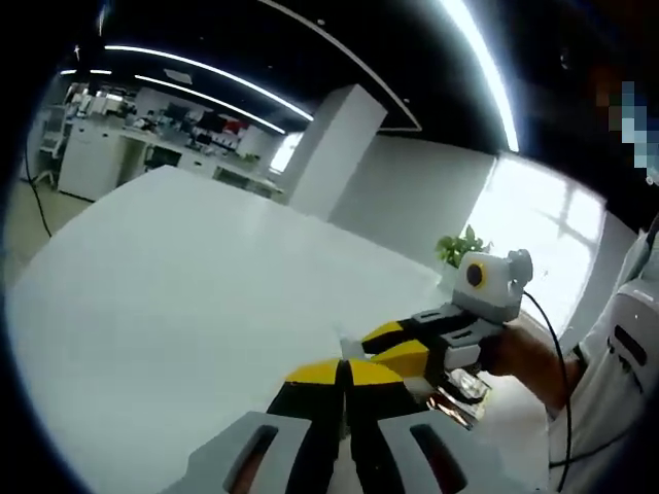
The spot at pixel (x=312, y=143) sits 2.54 m from the camera.
Looking through the camera, the spot at pixel (x=341, y=119) is about 2.40 m away.
Comparing how far the spot at pixel (x=215, y=323) and the spot at pixel (x=322, y=157) are from the camera, the nearer is the spot at pixel (x=215, y=323).
From where the picture was taken, the spot at pixel (x=284, y=399) is about 0.07 m away.
Between the spot at pixel (x=284, y=147) and the spot at pixel (x=320, y=191), the lens is nearest to the spot at pixel (x=320, y=191).
